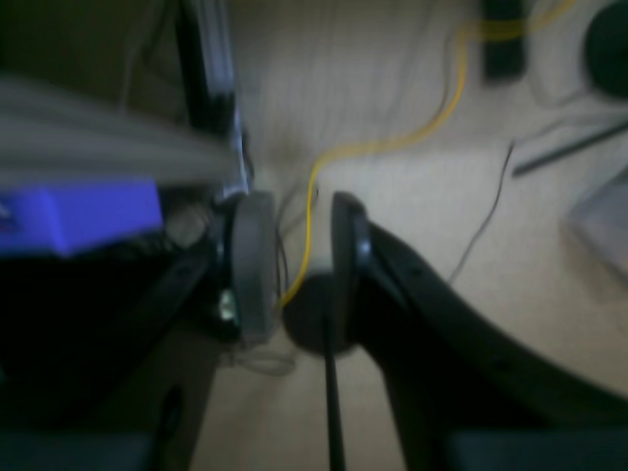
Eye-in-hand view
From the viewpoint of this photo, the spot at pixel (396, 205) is 762mm away.
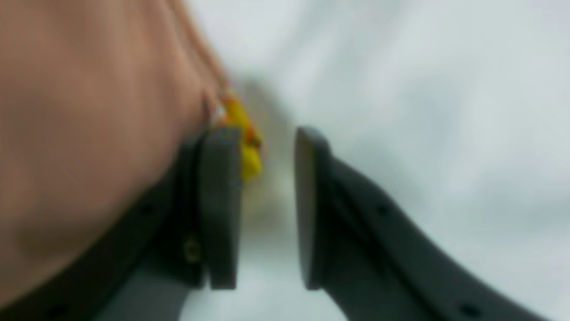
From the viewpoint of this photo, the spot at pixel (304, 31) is 151mm away.
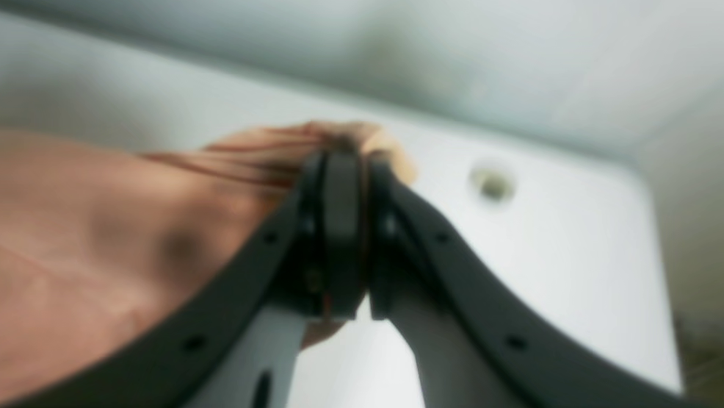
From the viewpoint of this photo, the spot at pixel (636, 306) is 434mm away.
